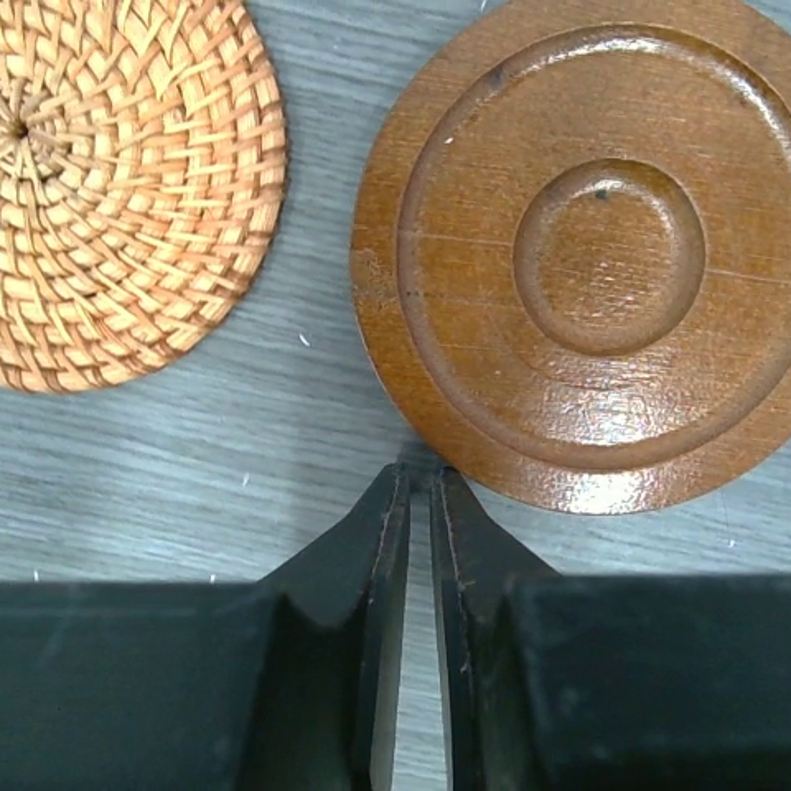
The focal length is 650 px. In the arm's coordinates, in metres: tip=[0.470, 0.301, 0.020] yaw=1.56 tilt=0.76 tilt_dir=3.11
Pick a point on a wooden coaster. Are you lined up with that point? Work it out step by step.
Wooden coaster: pixel (615, 249)
Spot straight below the gripper: (418, 477)
Gap right in the picture ≈ 0.041 m
Gap up in the picture ≈ 0.051 m
Picture right, in the arm's axes = (cos(yaw), sin(yaw)) = (cos(1.56), sin(1.56)) = (0.011, 1.000)
Picture up, in the arm's axes = (-sin(yaw), cos(yaw)) = (-1.000, 0.011)
Move = gap right · picture right + gap up · picture up = 0.041 · (0.011, 1.000) + 0.051 · (-1.000, 0.011) = (-0.051, 0.042) m
Target = tip + move = (0.470, 0.301) + (-0.051, 0.042) = (0.419, 0.343) m
Distance to move = √((-0.051)² + 0.042²) = 0.066 m
Lined up (within 0.02 m)? 0.066 ≥ 0.02, so no
